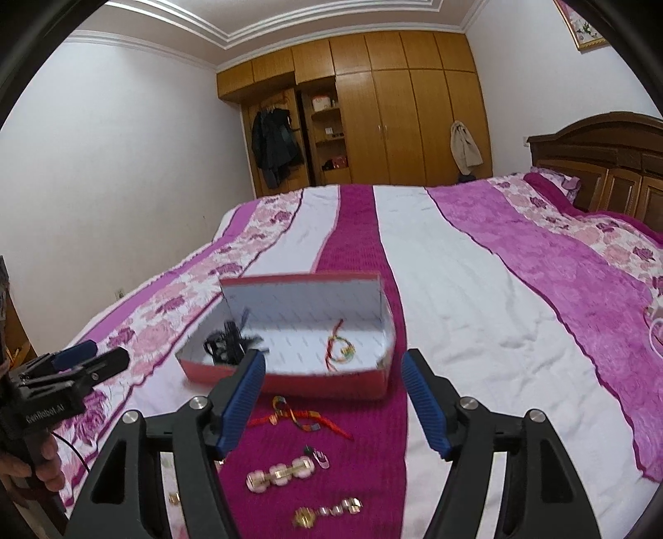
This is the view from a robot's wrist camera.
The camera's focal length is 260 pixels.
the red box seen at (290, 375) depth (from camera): 9.8 inches
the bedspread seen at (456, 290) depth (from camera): 16.5 inches
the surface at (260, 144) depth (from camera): 107.5 inches
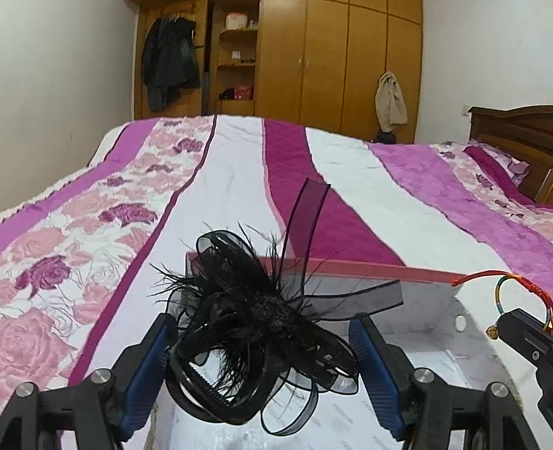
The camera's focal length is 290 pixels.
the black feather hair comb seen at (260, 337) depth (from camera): 3.3 inches
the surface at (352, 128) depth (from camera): 97.4 inches
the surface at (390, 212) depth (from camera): 24.9 inches
